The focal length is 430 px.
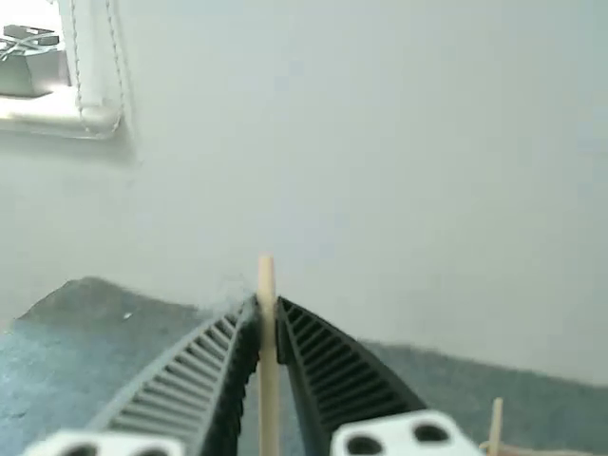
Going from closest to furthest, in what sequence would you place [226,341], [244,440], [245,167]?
[226,341]
[244,440]
[245,167]

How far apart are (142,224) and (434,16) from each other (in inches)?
19.68

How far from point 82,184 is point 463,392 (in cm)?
61.1

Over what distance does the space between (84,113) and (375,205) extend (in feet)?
1.379

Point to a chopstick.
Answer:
[268,381]

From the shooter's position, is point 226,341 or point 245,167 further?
point 245,167

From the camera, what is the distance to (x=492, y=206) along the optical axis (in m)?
0.503

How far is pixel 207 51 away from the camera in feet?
1.670

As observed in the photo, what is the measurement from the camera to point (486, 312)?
575 millimetres

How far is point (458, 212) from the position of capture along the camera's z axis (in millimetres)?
518

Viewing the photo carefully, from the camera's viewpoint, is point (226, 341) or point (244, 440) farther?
point (244, 440)

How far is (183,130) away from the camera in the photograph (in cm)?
57.1

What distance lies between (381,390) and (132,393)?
4.9 centimetres

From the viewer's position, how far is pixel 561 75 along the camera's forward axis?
418 millimetres

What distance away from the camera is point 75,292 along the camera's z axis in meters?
0.615

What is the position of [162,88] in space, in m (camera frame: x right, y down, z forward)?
(-0.178, -0.182, 0.550)

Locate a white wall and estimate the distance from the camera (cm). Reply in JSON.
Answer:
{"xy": [380, 142], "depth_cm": 50.3}

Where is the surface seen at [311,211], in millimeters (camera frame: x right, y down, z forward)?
(12, -27, 576)

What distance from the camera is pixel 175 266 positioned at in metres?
0.700
